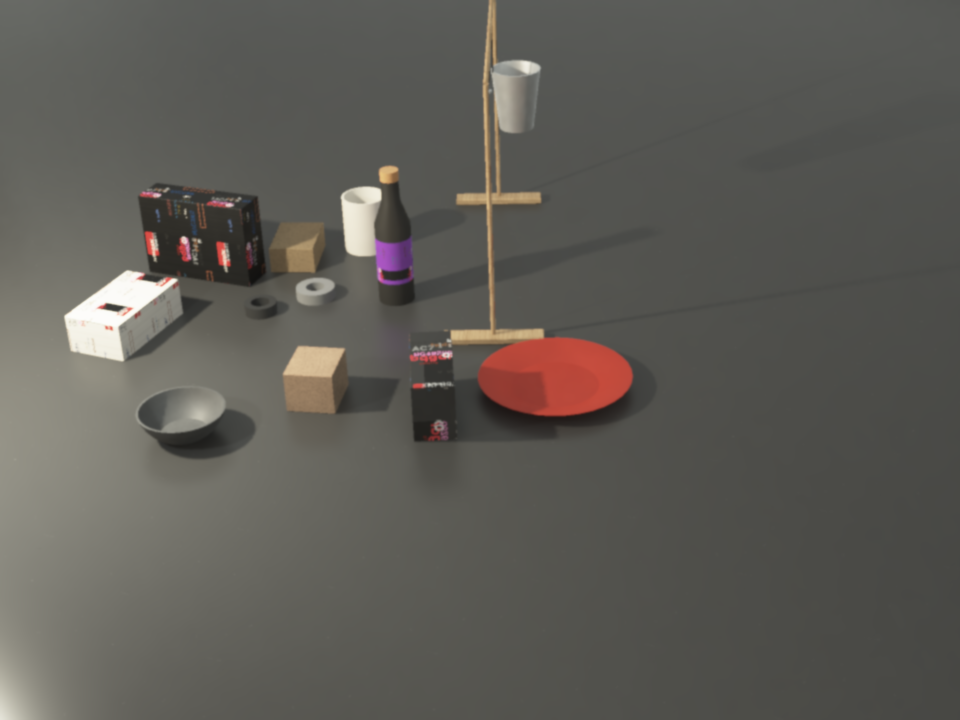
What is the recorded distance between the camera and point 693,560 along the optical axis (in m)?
1.866

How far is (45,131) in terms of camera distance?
3253 millimetres

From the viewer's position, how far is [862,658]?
169.9 centimetres

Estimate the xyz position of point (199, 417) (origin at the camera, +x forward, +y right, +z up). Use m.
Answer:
(2.186, -0.410, -0.084)

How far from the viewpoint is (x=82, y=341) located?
2.367 meters

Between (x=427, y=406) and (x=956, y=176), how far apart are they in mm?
1335

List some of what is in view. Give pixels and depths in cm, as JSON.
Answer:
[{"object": "plate", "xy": [555, 376], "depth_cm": 226.2}]

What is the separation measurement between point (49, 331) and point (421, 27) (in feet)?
5.528

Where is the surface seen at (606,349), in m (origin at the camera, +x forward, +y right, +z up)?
(2.298, 0.194, 0.016)

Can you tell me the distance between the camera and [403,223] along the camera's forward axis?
2424 millimetres

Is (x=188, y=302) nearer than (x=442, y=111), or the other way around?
(x=188, y=302)

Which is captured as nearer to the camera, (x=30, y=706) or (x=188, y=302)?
(x=30, y=706)

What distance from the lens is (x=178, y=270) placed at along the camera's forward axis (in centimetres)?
260.3

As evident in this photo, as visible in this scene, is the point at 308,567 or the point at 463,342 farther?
the point at 463,342

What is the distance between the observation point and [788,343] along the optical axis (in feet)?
7.665

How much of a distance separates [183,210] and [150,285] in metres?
0.167

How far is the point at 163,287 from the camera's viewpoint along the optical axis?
2.432 meters

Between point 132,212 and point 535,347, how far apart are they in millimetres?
959
